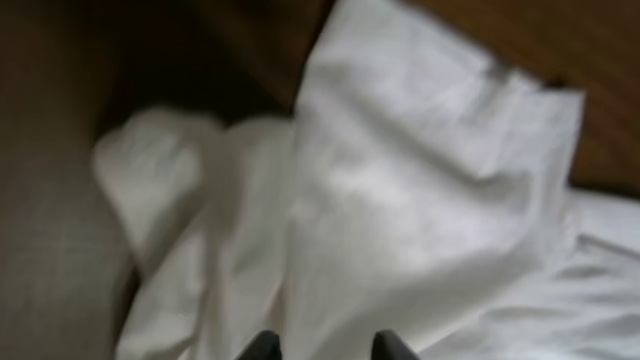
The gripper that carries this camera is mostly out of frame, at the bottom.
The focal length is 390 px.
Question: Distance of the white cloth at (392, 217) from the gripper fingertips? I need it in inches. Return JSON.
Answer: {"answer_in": 4.4}

